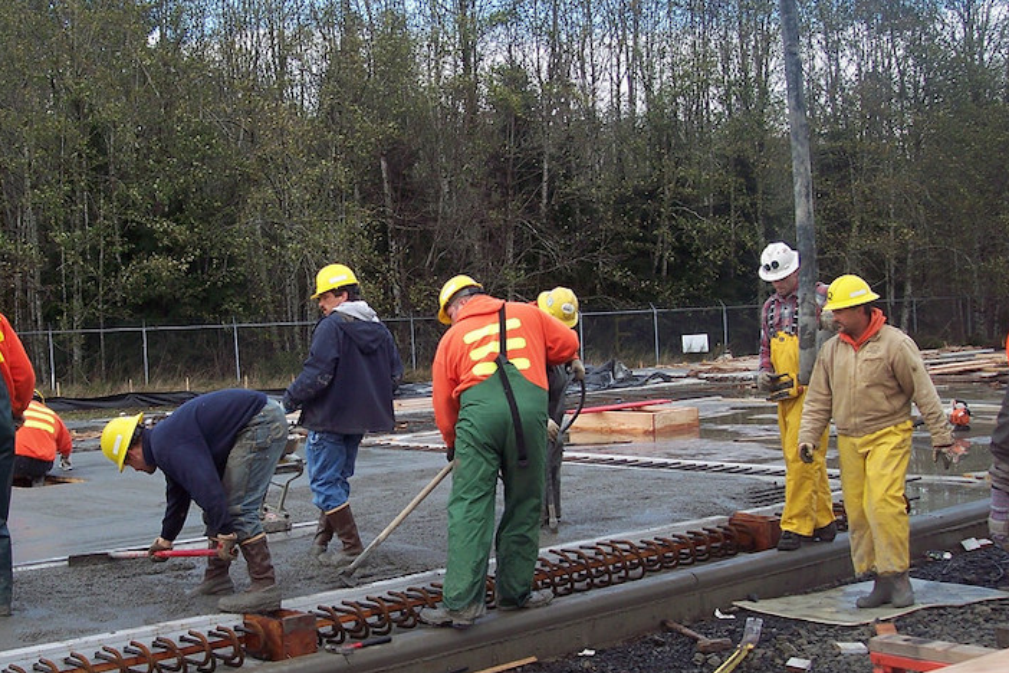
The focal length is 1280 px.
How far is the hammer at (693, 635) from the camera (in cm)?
652.3
